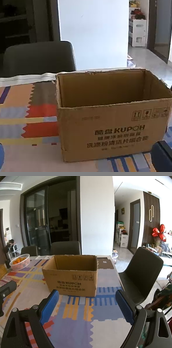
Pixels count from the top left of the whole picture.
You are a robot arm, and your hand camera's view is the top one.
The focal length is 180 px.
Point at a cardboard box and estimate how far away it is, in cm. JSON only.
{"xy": [113, 116], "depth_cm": 31.5}
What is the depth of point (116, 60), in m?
1.609
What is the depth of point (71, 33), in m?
1.454
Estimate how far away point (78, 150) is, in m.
0.355
